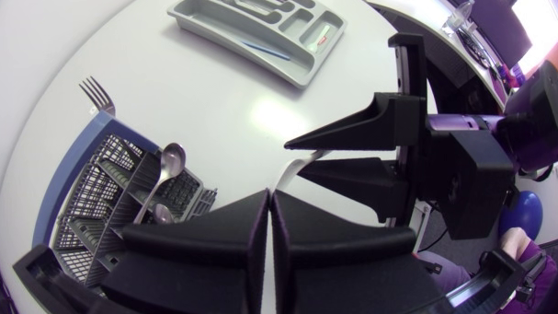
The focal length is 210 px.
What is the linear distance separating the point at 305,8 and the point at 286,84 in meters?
0.224

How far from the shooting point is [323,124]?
37.7 cm

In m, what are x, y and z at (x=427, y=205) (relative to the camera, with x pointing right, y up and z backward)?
(0.296, -0.102, -0.330)

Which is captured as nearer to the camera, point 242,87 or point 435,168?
point 435,168

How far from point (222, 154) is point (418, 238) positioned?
0.399 meters

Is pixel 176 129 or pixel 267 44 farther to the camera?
pixel 267 44

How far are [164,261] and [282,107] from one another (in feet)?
1.159

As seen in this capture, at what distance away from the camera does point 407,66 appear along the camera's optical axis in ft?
0.349

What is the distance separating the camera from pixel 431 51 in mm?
1509

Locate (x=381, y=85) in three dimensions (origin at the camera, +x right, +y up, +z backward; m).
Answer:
(0.248, 0.168, -0.439)

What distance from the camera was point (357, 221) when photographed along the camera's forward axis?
0.339 metres

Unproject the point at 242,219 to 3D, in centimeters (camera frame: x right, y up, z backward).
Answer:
(-1.1, -1.9, -6.2)

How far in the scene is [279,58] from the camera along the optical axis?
40.1 centimetres

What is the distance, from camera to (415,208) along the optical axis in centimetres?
33.1

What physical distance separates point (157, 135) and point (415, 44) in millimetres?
371

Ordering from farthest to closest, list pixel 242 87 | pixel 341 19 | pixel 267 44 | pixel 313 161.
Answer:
pixel 341 19 → pixel 267 44 → pixel 242 87 → pixel 313 161

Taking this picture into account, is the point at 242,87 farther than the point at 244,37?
No

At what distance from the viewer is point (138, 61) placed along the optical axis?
34.5cm

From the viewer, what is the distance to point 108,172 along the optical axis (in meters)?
0.190

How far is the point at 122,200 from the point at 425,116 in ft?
0.925

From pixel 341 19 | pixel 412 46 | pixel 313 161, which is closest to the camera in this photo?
pixel 412 46

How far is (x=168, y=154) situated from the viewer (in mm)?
185

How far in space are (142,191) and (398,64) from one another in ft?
0.928
